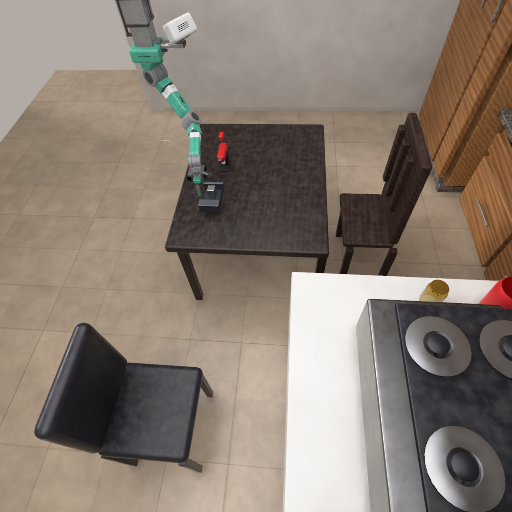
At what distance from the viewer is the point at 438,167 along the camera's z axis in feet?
11.031

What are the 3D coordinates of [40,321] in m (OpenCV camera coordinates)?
(-1.753, 0.533, 2.888)

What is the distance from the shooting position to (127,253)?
3240 millimetres

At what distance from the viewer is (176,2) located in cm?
351.0

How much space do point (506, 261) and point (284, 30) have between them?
9.828 ft

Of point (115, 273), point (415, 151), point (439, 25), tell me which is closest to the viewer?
point (415, 151)

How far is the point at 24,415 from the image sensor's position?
247.6 centimetres

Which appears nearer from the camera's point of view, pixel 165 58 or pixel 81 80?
pixel 165 58

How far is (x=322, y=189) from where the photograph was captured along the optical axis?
2525 mm

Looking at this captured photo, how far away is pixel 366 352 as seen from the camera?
1.634 m

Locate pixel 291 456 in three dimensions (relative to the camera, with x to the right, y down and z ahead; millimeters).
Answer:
(159, 897, 1589)

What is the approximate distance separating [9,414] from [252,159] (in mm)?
2529

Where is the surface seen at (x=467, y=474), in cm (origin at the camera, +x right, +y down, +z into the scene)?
(71.6, 74.0, 120.3)

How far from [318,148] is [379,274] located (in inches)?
43.77

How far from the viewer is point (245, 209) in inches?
96.58

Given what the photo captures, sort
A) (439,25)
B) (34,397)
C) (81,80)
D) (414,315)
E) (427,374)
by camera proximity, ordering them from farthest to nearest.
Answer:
(81,80) → (439,25) → (34,397) → (414,315) → (427,374)

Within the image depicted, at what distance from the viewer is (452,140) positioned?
309.1 cm

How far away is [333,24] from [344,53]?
31.9 cm

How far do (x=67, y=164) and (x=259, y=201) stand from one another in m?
2.708

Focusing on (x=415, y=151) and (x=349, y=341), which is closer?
(x=349, y=341)

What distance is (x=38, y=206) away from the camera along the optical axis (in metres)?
3.644

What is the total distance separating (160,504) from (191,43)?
13.583 ft
